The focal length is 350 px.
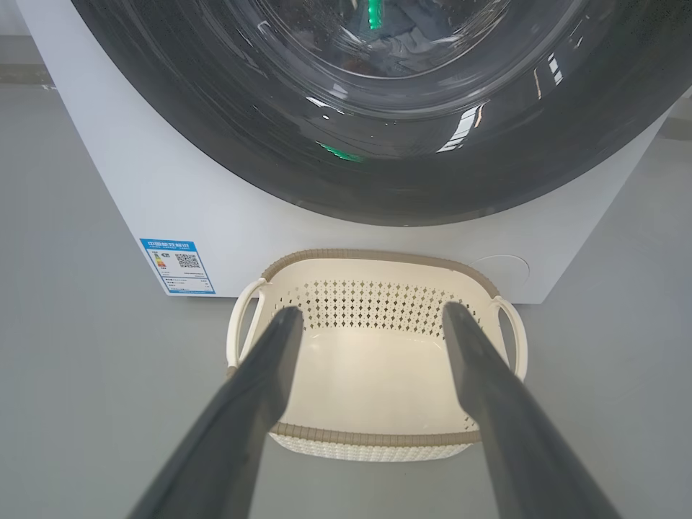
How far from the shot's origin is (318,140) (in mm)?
309

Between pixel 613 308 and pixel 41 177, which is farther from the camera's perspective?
pixel 41 177

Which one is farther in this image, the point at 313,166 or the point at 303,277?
the point at 303,277

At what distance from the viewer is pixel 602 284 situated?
1.891 feet

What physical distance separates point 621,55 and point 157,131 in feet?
1.287

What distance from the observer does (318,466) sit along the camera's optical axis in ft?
1.290

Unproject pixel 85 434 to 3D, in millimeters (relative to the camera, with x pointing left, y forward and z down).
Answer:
(291, 416, 196)

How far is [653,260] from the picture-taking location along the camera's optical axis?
24.51 inches

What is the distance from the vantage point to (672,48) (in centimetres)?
21.6

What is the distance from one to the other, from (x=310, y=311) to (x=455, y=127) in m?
0.297

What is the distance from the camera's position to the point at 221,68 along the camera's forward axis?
0.908 ft

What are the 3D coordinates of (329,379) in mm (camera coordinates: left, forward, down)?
(21, 462, 155)

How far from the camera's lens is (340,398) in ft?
1.457

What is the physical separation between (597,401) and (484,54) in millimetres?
447

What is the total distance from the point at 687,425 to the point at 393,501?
15.71 inches

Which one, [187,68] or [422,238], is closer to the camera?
[187,68]

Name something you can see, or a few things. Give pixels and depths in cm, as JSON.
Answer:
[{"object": "small blue label", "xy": [177, 267], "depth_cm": 48.0}, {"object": "door", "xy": [383, 179], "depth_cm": 32.1}, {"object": "washer", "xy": [138, 179], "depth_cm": 37.8}]

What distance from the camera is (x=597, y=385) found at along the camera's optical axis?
0.447 metres
